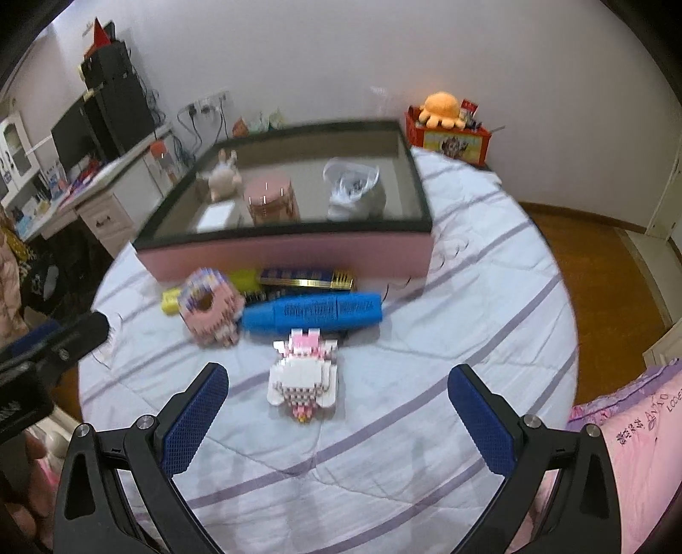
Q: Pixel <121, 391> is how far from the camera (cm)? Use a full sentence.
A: The depth of pixel <121, 391> is 17.0 cm.
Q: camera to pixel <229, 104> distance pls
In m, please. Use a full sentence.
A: Pixel <229, 104> sits 0.913 m from the camera.
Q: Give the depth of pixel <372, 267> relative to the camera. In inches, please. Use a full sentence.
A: The distance between the lens and pixel <372, 267> is 8.1 in.
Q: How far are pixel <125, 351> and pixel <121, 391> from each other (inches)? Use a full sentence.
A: The straight-line distance between pixel <125, 351> and pixel <121, 391> is 1.7 in.
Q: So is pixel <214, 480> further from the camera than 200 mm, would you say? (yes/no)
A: No
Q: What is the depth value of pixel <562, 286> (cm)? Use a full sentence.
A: In this image, the depth of pixel <562, 286> is roughly 18.7 cm.
